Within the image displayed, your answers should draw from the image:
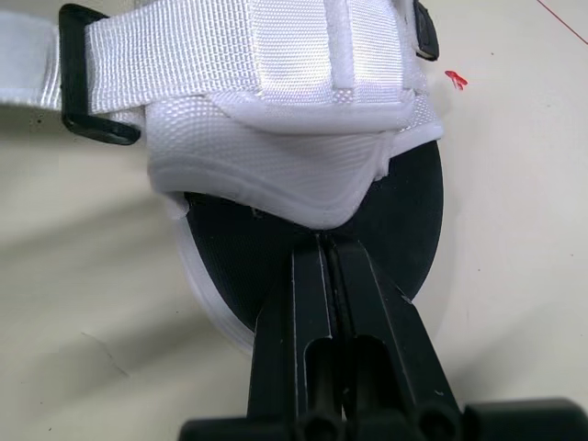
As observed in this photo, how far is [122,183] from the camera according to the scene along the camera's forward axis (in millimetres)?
106

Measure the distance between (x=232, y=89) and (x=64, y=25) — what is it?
0.04 m

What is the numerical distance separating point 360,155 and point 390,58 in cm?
2.8

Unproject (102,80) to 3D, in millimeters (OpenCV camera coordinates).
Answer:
(-45, -33, 83)

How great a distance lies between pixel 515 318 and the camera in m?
0.13

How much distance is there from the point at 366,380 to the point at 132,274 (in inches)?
2.72

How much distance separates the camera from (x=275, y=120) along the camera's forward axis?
8.0cm

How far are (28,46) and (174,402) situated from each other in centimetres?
9.4

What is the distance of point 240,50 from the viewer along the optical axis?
8.2cm

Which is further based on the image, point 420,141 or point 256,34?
point 420,141

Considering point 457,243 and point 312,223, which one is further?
point 457,243

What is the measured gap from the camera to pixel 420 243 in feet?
0.38

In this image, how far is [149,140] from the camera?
8.0 cm

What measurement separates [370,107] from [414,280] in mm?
54

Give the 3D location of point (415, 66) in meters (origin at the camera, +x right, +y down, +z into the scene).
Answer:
(0.038, -0.049, 0.112)

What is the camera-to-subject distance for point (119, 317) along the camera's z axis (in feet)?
0.31

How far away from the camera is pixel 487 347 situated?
0.12m

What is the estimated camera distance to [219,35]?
82 millimetres

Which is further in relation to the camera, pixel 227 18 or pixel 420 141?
pixel 420 141

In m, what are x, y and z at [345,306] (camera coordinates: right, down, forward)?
(0.010, 0.016, 0.067)
